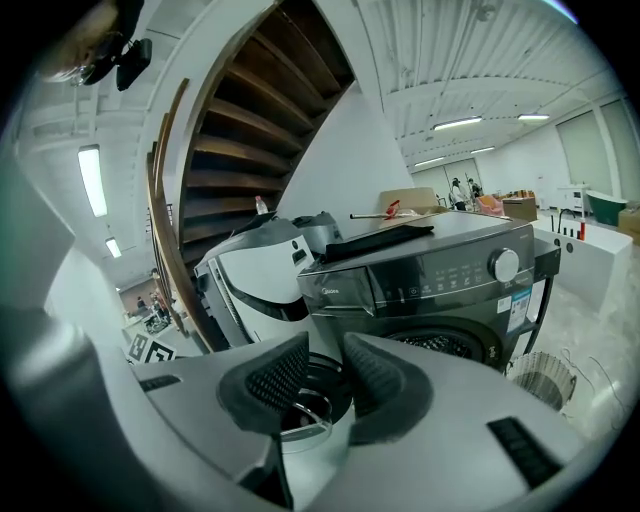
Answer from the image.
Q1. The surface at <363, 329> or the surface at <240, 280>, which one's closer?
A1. surface at <363, 329>

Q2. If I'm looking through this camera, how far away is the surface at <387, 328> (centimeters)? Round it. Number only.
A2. 34

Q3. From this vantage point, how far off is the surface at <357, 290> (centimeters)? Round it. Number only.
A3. 34

